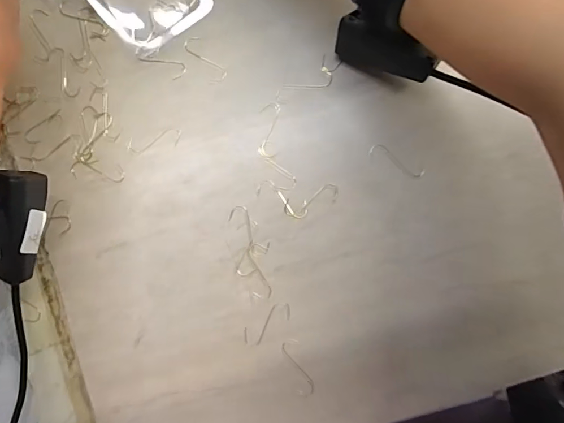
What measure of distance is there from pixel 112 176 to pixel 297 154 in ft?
0.47

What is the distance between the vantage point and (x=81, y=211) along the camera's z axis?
0.31 meters

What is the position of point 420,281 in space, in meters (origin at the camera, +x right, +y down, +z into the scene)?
(0.101, 0.052, 0.311)

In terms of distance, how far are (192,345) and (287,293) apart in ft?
0.27

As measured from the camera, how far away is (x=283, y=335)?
311 mm

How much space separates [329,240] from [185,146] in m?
0.13

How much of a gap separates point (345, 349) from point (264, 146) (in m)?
0.16

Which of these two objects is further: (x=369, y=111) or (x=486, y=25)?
(x=369, y=111)

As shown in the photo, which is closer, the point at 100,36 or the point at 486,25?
the point at 486,25

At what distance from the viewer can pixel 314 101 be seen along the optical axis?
1.033 ft

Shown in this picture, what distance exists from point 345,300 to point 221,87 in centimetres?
18.6

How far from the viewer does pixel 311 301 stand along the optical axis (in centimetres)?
31.3

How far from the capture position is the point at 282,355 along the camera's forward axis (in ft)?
1.02

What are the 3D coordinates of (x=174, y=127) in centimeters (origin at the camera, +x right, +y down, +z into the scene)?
(-8.3, -6.5, 31.4)

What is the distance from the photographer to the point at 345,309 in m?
0.31

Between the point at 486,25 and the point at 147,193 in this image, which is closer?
the point at 486,25

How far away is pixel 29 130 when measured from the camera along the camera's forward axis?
31.5 cm

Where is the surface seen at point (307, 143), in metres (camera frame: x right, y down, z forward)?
(0.019, -0.051, 0.312)

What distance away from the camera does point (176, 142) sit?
12.35 inches

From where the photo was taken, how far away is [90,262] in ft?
1.02

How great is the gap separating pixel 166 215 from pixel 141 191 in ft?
0.09
